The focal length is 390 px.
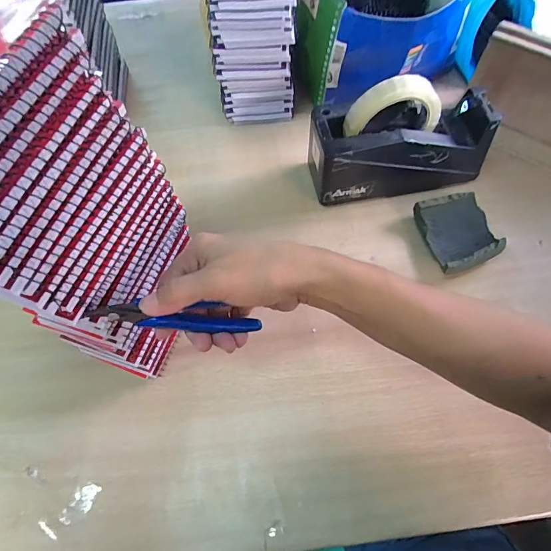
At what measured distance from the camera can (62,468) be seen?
1.178ft

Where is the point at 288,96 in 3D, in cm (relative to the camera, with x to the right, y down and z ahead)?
(1.7, -24.1, 52.1)

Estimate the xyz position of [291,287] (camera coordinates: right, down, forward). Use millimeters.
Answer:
(10, 7, 245)

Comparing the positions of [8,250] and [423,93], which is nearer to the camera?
[8,250]

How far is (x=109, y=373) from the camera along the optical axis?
40.4 cm

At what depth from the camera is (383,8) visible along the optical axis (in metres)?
0.53

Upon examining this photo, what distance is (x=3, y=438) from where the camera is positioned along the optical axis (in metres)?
0.37

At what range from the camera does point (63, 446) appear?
0.37 meters

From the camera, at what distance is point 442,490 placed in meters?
0.34

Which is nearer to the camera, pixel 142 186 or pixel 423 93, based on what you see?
pixel 142 186

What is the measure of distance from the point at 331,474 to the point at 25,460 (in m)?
0.28

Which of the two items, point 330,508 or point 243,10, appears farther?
point 243,10

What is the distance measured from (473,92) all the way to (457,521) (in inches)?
17.02

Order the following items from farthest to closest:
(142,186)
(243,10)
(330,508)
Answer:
(243,10), (330,508), (142,186)

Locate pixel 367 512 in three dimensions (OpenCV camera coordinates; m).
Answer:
(0.079, 0.204, 0.333)

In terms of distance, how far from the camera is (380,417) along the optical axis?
1.206ft

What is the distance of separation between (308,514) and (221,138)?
46.1cm

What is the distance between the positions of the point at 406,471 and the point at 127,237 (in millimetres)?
310

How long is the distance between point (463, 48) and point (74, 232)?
576mm

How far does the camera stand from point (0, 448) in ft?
1.19

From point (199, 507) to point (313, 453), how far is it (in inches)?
4.40

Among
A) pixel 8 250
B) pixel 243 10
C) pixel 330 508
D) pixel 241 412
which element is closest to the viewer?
pixel 8 250

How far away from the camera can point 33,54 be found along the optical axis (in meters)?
0.18
